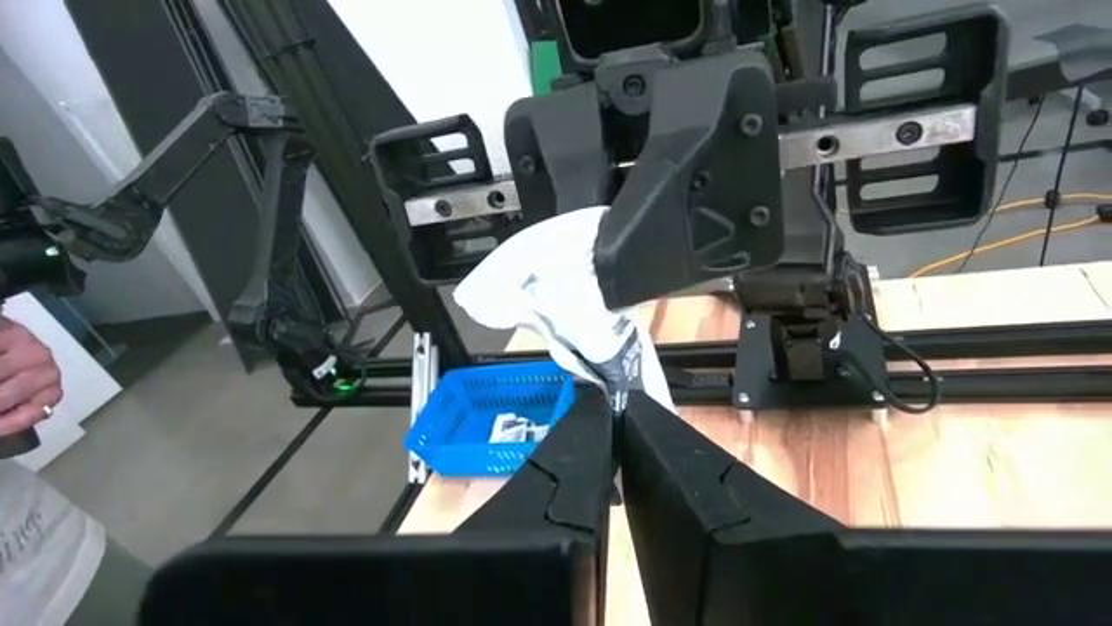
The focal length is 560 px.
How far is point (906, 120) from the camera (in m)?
0.150
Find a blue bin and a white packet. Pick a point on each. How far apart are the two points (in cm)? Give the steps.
Blue bin: pixel (527, 390), depth ≈ 58.9 cm
White packet: pixel (530, 287), depth ≈ 11.2 cm
Offset in the image plane ≈ 9.1 cm
Depth offset = 58.9 − 11.2 = 47.7 cm
Total distance = √(offset in the image plane² + depth offset²) = √(9.1² + 47.7²) = 48.6 cm
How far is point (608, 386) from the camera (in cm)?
10.6
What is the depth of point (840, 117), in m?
0.161
